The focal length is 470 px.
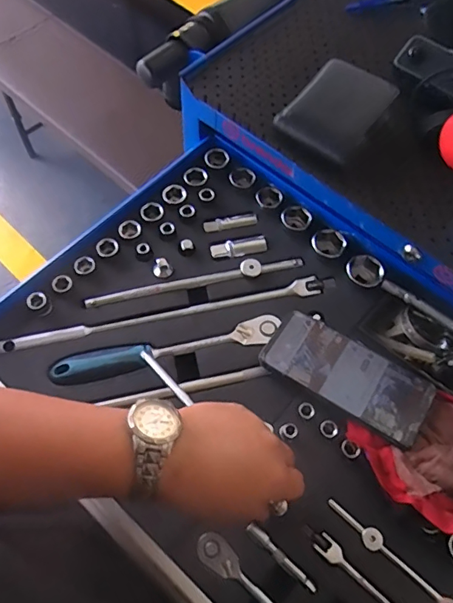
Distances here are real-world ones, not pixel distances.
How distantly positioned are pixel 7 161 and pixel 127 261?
1523 mm

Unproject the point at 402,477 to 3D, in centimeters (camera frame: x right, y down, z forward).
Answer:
(15.4, 15.4, 41.5)

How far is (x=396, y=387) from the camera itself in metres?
0.462

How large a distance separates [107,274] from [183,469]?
0.856 feet

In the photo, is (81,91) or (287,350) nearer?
(287,350)

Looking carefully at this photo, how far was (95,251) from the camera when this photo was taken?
53.5 cm

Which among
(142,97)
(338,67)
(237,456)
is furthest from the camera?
(142,97)

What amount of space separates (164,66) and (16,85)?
108.0 centimetres

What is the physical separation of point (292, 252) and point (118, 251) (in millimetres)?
199

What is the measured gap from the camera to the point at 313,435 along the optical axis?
1.484 ft

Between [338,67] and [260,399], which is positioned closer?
[260,399]

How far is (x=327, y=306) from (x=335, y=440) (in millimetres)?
148

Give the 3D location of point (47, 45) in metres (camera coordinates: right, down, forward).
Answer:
(-0.510, -0.727, 1.347)

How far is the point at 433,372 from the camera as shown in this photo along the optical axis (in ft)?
1.599

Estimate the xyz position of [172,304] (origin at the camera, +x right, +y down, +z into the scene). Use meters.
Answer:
(-0.059, 0.004, 0.518)

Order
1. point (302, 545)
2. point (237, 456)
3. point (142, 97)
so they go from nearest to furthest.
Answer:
1. point (237, 456)
2. point (302, 545)
3. point (142, 97)

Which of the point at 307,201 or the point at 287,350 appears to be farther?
the point at 307,201

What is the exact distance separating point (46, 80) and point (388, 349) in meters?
1.375

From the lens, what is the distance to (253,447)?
353 mm

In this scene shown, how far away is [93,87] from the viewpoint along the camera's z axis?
1431 millimetres

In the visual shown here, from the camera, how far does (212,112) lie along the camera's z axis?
21.89 inches

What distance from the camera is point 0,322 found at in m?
0.493

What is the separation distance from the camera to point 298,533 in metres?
0.424
